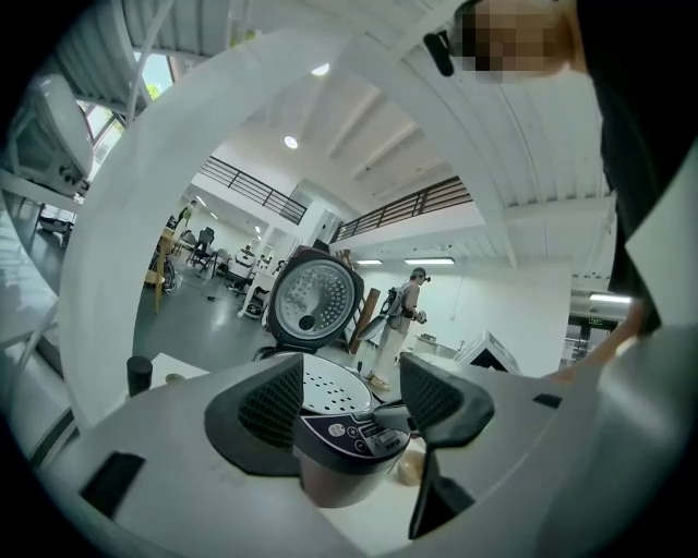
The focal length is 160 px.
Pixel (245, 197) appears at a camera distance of 482 cm.
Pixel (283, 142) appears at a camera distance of 517 cm.
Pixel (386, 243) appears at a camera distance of 355 cm.
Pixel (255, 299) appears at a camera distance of 326 cm.
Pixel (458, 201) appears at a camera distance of 233 cm.
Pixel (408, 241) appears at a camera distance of 306 cm.
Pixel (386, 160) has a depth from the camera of 530 cm.
